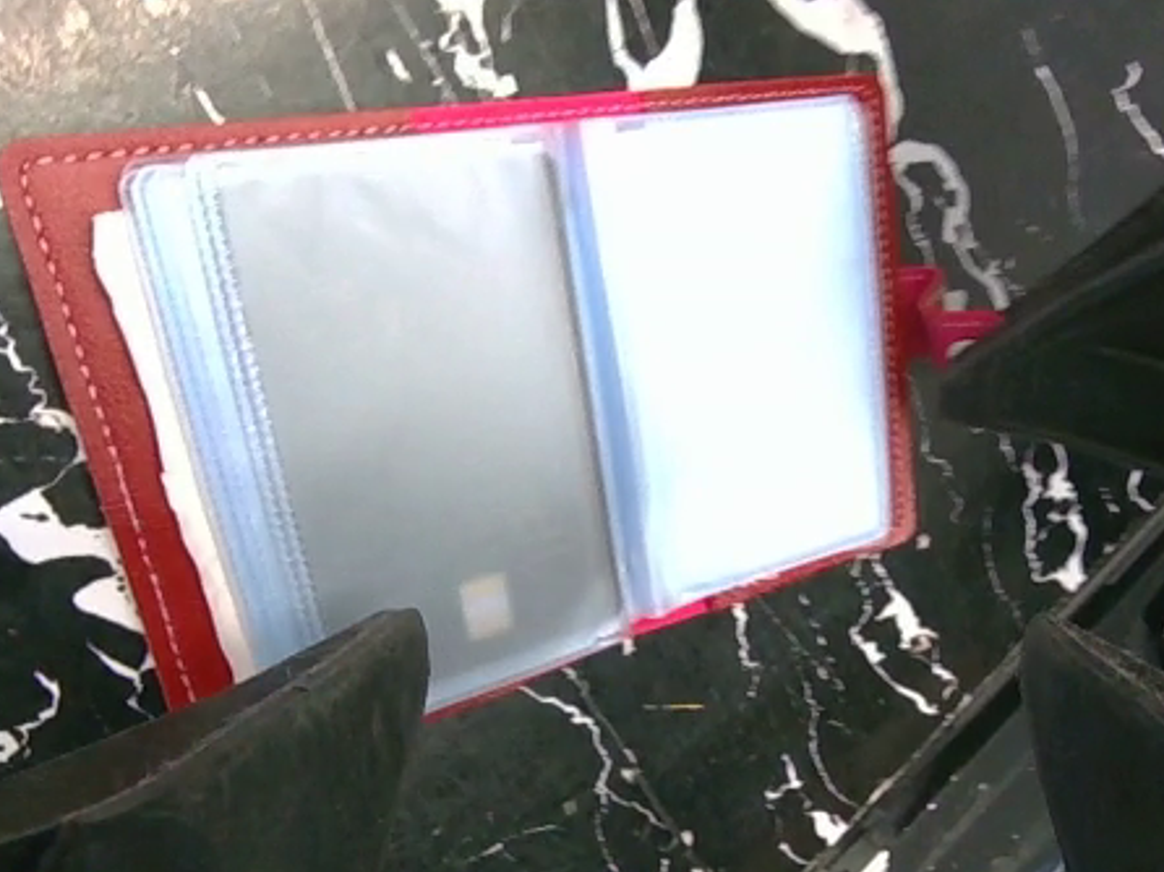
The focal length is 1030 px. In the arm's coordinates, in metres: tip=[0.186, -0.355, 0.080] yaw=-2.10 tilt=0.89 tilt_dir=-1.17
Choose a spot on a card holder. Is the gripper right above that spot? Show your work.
Card holder: at (541, 372)
Spot straight below the gripper: (542, 563)
Error right in the image ≈ 0.001 m
Error up in the image ≈ 0.036 m
Image right, in the arm's axes = (cos(yaw), sin(yaw)) = (cos(-2.10), sin(-2.10)) = (-0.505, -0.863)
Image up, in the arm's axes = (-sin(yaw), cos(yaw)) = (0.863, -0.505)
Move = error right × image right + error up × image up = 0.001 × (-0.505, -0.863) + 0.036 × (0.863, -0.505) = (0.031, -0.019) m
New position = tip + move = (0.186, -0.355) + (0.031, -0.019) = (0.217, -0.374) m
Length of the move = √(0.031² + (-0.019)²) = 0.036 m
Lined up (within 0.02 m)? 0.036 ≥ 0.02, so no
